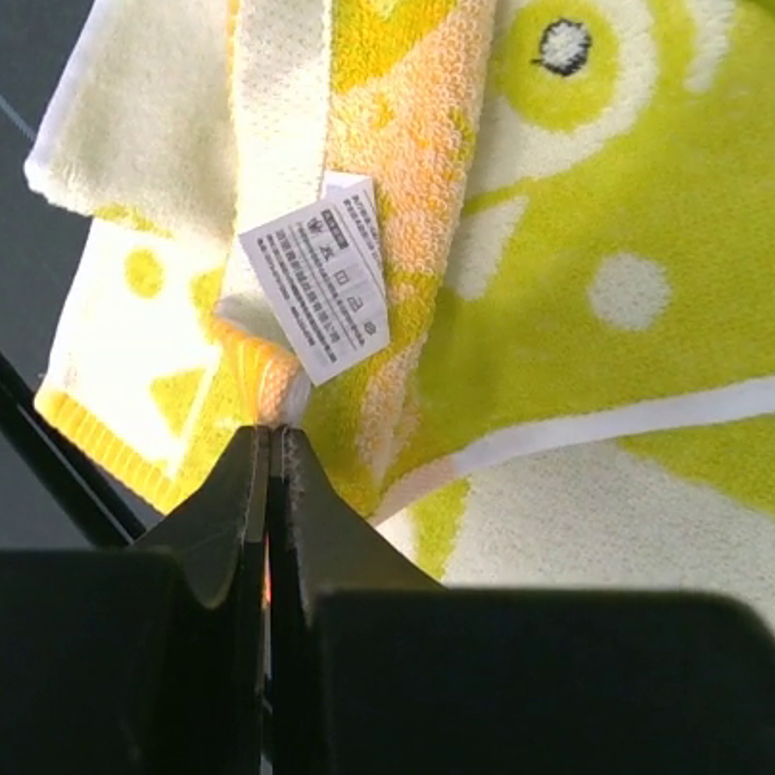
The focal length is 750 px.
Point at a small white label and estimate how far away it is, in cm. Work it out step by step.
Location: (315, 259)
Opposite edges: (303, 208), (375, 352)
Span in the image = √((375 - 303)² + (352 - 208)²) = 161 px
Real span ≈ 3.1 cm
Distance from the camera = focal length × real span / span in the image = 750 × 3.1 / 161 = 14.4 cm
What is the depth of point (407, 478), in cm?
16.5
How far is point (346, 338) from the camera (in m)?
0.15
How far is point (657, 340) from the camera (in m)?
0.14
